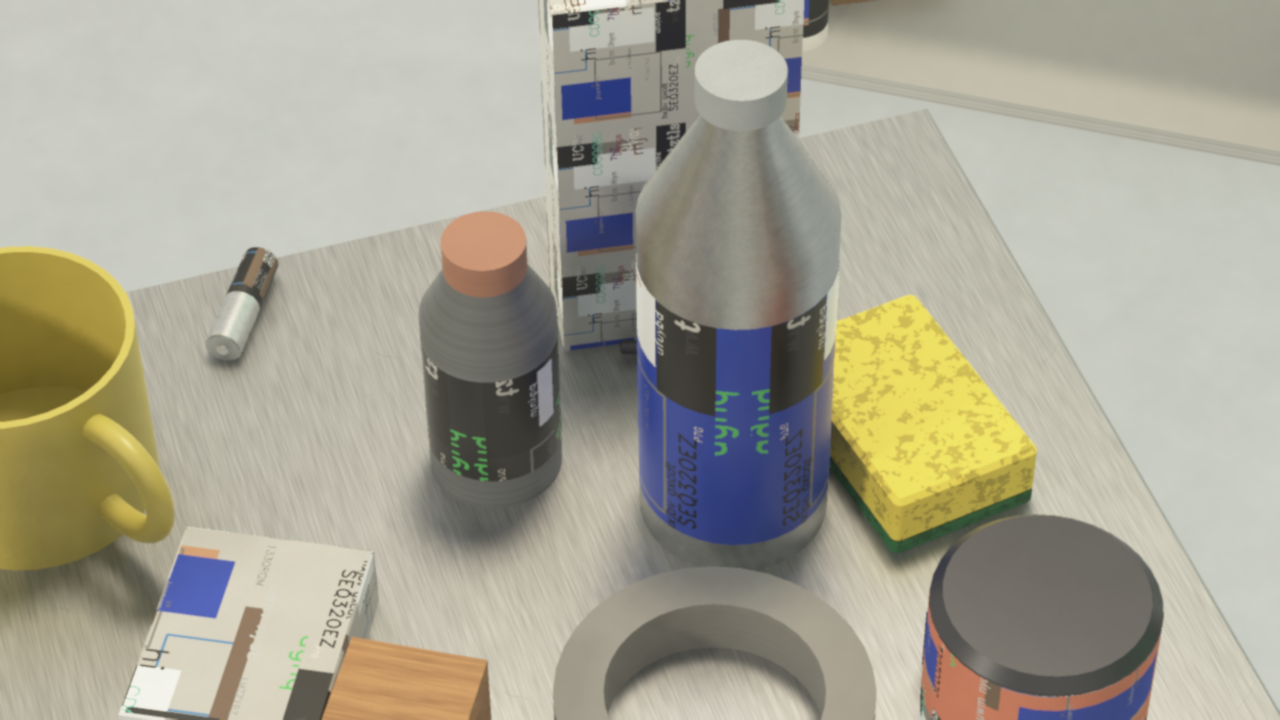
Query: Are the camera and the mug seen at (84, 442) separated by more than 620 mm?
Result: yes
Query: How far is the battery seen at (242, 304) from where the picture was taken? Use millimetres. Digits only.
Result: 1250
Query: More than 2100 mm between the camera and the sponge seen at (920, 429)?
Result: no
